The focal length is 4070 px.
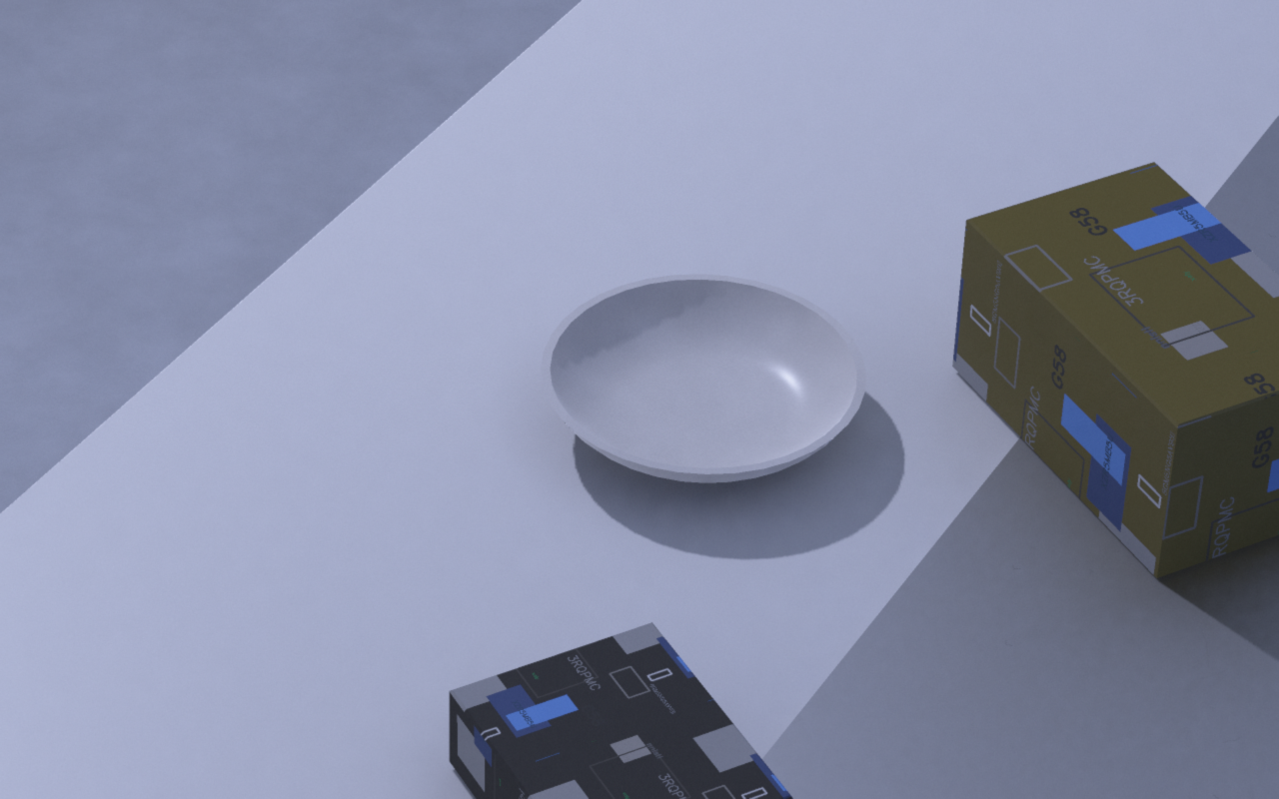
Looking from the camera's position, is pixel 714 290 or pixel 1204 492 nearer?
pixel 1204 492

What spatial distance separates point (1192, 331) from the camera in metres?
1.26

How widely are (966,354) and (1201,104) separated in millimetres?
194

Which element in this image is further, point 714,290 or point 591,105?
point 591,105

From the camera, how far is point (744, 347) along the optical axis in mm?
1343

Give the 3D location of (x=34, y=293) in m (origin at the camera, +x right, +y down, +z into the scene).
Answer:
(-0.379, -0.067, 2.544)

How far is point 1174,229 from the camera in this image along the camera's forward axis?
1306 millimetres

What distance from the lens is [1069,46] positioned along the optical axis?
1502mm

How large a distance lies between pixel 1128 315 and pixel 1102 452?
0.04 meters

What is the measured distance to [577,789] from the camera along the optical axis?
3.746 ft

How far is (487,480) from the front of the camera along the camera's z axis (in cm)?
129.6

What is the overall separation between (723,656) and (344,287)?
0.728ft

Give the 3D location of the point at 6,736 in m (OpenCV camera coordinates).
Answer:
(-0.186, 0.099, 1.197)

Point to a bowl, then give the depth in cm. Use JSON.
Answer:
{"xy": [702, 377], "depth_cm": 133.4}

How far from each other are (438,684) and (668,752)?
96mm

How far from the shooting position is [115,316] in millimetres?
2528

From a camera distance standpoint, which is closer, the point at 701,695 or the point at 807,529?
the point at 701,695

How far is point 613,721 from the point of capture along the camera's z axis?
116.4 centimetres
